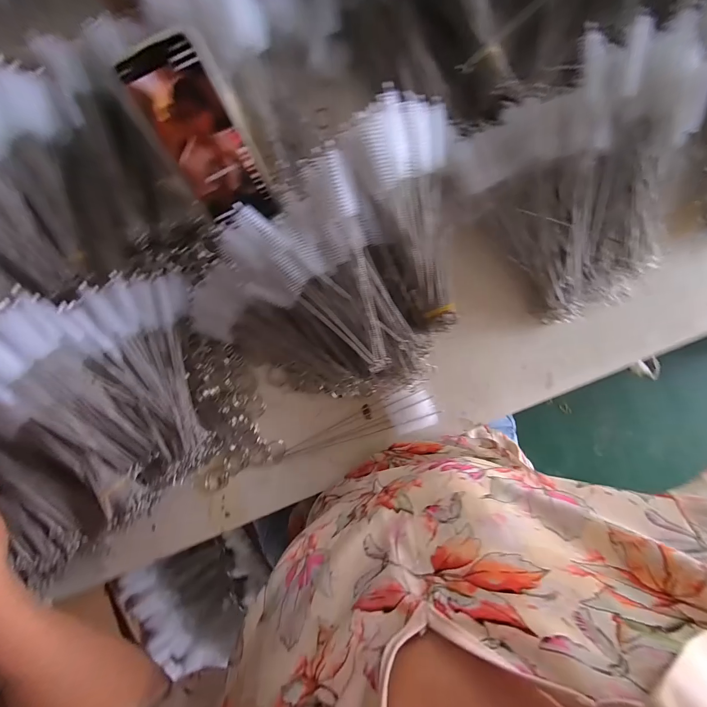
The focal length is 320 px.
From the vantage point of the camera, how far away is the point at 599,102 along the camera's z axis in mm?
283

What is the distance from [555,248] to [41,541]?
2.109ft

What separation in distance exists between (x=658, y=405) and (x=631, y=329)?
0.92m

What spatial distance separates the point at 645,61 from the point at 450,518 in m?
0.40

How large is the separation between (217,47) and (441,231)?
28.9 cm

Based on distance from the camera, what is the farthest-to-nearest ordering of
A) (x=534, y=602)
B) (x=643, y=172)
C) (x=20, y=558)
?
1. (x=20, y=558)
2. (x=643, y=172)
3. (x=534, y=602)

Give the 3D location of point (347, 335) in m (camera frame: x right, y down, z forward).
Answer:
(-0.006, -0.019, 0.330)

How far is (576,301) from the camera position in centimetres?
34.8

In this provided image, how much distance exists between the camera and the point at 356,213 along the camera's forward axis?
284 millimetres

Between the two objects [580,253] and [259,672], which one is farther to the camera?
[580,253]

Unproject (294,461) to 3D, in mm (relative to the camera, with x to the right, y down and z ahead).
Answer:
(-71, 130, 388)

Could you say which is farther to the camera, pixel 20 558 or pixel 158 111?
pixel 20 558

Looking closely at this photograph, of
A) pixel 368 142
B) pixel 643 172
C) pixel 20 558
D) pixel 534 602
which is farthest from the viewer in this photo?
pixel 20 558

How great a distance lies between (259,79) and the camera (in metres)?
0.35

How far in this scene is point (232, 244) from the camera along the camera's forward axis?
0.31 metres

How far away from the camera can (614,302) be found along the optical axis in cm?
36.6

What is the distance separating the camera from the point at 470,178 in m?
0.33

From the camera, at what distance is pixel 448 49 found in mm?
337

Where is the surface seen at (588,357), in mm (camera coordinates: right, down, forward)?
(274, 4, 376)

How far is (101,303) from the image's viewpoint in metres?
0.34

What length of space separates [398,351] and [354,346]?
1.80 inches

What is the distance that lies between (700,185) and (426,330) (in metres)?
0.32

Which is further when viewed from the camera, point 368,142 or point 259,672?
point 368,142
